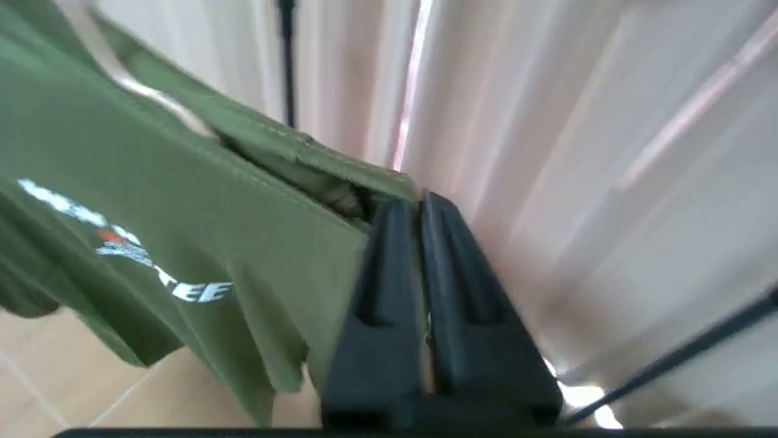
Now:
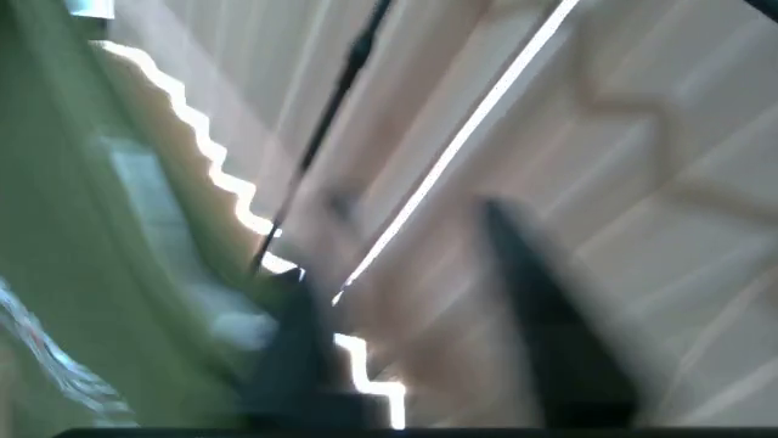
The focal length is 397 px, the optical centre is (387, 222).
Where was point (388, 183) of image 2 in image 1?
[373, 113]
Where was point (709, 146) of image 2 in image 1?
out of view
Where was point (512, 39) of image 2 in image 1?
out of view
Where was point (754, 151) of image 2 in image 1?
out of view
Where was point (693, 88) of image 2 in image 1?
out of view
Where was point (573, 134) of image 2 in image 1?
out of view
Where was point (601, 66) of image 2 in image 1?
out of view
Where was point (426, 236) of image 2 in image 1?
[428, 149]
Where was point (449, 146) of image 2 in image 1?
[409, 50]
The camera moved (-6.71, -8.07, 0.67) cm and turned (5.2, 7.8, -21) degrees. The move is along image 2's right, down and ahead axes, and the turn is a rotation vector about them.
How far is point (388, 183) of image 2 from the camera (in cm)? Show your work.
Same point in image 1: (373, 113)
Lens distortion: small
Without the rotation = (373, 113) rotated by (-5.2, -7.8, 21) degrees = (354, 142)
Shift in y = 142 - 183 = -41 px
Pixels from centre = 142 - 222 = -80 px
Depth = (focal length · move down - pixels from centre · move ahead) / shift = (397 · (-8.07) - (-80) · 0.67) / (-41) = (-3203.79 - (-53.6)) / (-41) = -3150.19 / (-41) = 76.8 cm
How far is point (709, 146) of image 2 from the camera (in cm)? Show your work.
Same point in image 1: out of view, so can't triangulate
Depth by eye ≈ 47.1 cm
